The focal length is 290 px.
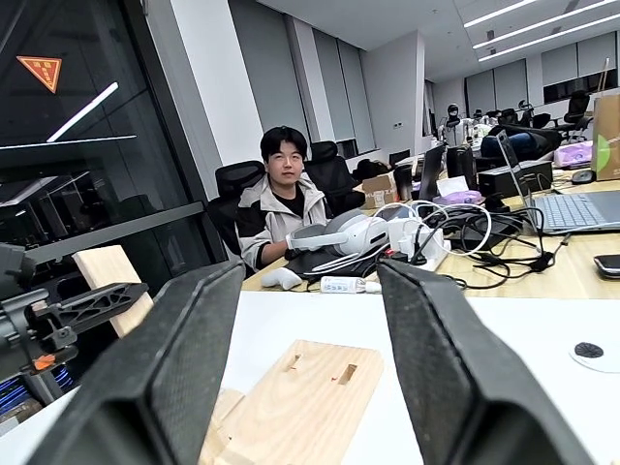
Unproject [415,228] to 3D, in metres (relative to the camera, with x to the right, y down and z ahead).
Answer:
(0.241, -0.051, 0.670)

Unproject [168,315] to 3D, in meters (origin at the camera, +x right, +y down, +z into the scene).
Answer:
(-0.031, 0.014, 0.065)

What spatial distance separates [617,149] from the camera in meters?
0.952

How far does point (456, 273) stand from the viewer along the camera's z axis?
61.0 centimetres

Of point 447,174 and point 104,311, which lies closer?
point 104,311

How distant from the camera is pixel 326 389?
34.3 centimetres

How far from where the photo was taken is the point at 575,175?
106.1 cm

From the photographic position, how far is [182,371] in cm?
6.2

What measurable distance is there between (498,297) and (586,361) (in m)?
0.163

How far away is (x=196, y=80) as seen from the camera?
1630 millimetres

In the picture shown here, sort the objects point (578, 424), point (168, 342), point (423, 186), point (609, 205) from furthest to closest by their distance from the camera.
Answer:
point (423, 186)
point (609, 205)
point (578, 424)
point (168, 342)

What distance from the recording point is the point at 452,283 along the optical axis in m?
0.073

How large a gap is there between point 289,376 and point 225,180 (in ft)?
4.565

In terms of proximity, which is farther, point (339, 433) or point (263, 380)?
point (263, 380)

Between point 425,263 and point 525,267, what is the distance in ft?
0.577

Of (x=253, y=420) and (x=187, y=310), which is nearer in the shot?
(x=187, y=310)

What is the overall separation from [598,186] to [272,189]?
1.165m

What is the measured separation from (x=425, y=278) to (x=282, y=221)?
4.036 feet

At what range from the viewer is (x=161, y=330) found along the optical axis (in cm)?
6.1

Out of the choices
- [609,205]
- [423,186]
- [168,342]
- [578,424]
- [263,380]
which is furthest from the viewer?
[423,186]

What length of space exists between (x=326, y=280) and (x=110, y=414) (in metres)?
0.598

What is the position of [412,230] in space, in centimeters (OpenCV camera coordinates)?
(23.4, -4.6, 66.9)

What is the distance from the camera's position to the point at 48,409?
47.7 centimetres
